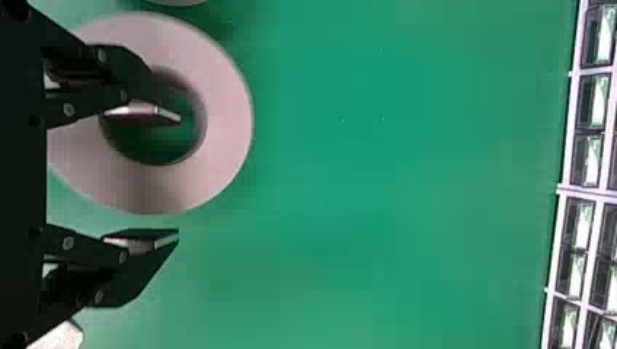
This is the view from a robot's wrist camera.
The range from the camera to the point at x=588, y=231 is 43.3cm.
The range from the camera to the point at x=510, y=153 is 39.8cm.
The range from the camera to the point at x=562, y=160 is 45.2cm.
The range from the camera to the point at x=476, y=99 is 35.5cm.
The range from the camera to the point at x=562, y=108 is 43.9cm.
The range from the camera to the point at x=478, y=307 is 41.0cm.
